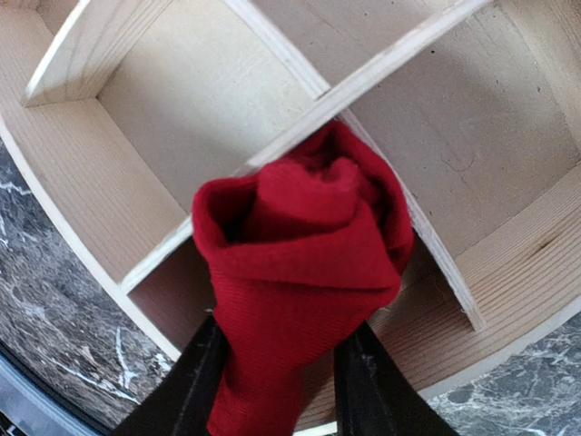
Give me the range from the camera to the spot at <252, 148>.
10.9cm
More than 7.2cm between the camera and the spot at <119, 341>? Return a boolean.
True
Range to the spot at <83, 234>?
7.9cm
